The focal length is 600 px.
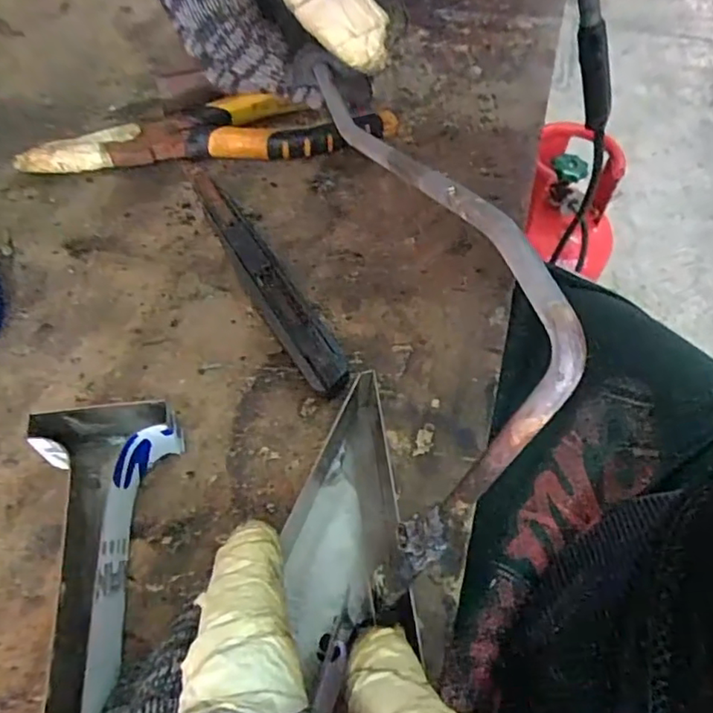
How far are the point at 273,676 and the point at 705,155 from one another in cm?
189.6

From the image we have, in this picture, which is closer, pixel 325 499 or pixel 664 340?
pixel 325 499

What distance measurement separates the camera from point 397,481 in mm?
223

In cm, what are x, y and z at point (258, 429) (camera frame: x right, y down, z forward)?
(-3.8, 2.8, 23.5)

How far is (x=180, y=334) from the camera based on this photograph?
0.848ft

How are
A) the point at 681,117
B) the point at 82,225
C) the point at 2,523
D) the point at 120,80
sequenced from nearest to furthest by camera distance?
the point at 2,523 < the point at 82,225 < the point at 120,80 < the point at 681,117

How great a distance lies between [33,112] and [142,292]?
0.158 meters

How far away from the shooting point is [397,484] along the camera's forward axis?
0.222 meters

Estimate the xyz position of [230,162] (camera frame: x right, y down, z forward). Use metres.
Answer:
(-0.067, -0.104, 0.323)

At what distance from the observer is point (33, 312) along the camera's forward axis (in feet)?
0.867

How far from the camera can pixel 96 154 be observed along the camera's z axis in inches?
12.23

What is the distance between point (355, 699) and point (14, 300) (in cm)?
22.1

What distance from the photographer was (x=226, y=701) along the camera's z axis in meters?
0.118

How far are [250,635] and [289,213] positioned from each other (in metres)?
0.217

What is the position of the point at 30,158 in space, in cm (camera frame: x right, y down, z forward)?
(-16.3, -9.9, 30.6)

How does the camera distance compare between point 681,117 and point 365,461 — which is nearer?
point 365,461

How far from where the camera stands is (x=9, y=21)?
15.92 inches

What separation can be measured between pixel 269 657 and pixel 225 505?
0.094 metres

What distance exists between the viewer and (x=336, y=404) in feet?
0.790

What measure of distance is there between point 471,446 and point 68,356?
169 mm

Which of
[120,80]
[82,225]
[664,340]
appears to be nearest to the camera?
[82,225]

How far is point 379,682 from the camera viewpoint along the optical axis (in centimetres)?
14.4

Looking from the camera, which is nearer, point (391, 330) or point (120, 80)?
point (391, 330)
